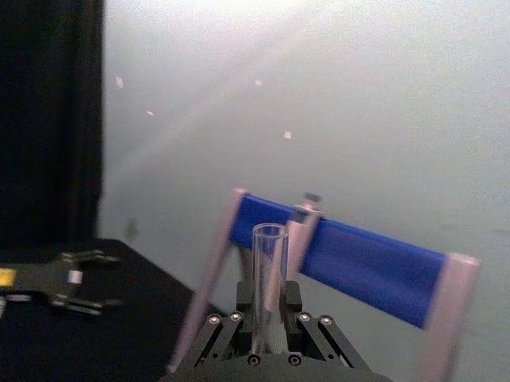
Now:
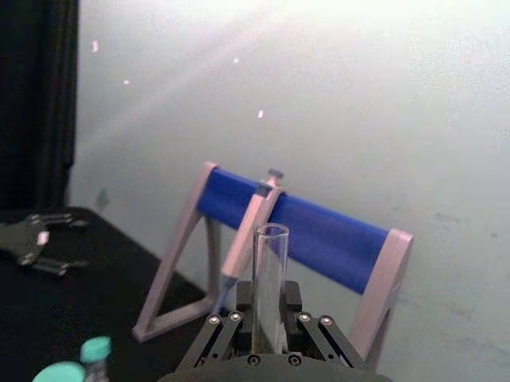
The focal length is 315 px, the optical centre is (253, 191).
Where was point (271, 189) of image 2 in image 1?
[308, 213]
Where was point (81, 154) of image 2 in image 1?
[110, 186]
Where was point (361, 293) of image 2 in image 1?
[422, 327]
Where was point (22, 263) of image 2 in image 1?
[55, 304]
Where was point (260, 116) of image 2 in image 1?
[289, 138]
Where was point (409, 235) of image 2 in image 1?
[474, 259]
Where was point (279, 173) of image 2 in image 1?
[316, 197]
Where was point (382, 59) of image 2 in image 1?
[416, 69]
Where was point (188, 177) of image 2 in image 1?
[216, 203]
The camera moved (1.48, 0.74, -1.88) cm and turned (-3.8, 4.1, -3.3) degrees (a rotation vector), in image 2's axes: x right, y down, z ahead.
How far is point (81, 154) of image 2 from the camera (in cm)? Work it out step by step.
Same point in image 1: (110, 186)
Lens distortion: small
With the camera's turn undone = (110, 186) rotated by (3.8, -4.1, 3.3) degrees = (82, 155)
Disparity in x = 82 - 81 = 1 px, too small to triangulate
Depth ≈ 94.6 cm
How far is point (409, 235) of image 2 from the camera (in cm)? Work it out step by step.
Same point in image 1: (474, 259)
Lens distortion: small
With the camera's turn undone = (474, 259) rotated by (3.8, -4.1, 3.3) degrees = (436, 246)
Disparity in x = 436 - 409 = 27 px
Pixels from centre = 436 - 253 = 183 px
Depth = (focal length × move right - pixels from centre × move ahead) / disparity = (315 × 1.48 - 183 × (-1.88)) / 27 = (466.2 - (-344.04)) / 27 = 810.24 / 27 = 30.0 cm
